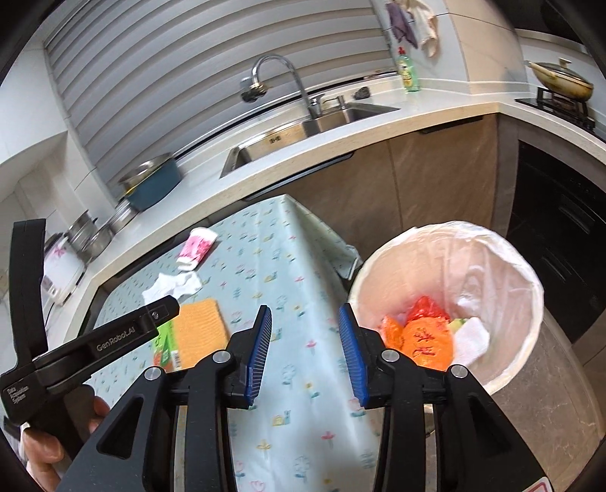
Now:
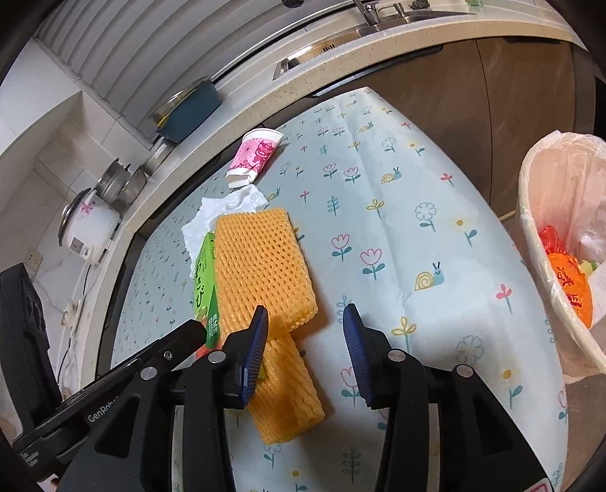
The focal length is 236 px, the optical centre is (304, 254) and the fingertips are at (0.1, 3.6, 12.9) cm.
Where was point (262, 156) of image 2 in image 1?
[202, 251]
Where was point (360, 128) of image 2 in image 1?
[265, 237]
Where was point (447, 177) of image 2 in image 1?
[300, 279]
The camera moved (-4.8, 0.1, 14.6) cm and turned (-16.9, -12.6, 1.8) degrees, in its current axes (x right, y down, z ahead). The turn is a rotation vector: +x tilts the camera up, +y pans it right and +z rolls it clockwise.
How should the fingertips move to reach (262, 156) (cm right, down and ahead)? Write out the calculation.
In image 1: (202, 251)
Lens distortion: too large to triangulate
Estimated depth ≈ 29.6 cm
Right of the camera ≈ -5.7 cm
Down from the camera ≈ -13.2 cm
From the fingertips = (right, down, depth) − fingertips = (-5.7, -13.2, 29.6) − (0.1, 3.6, 12.9) = (-5.8, -16.8, 16.7) cm
Between the fingers? no
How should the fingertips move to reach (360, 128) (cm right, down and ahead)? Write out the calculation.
In image 1: (265, 237)
Lens distortion: too large to triangulate
Estimated depth ≈ 24.5 cm
Right of the camera ≈ 6.7 cm
Down from the camera ≈ -15.0 cm
From the fingertips = (right, down, depth) − fingertips = (6.7, -15.0, 24.5) − (0.1, 3.6, 12.9) = (6.6, -18.6, 11.6) cm
Between the fingers? no
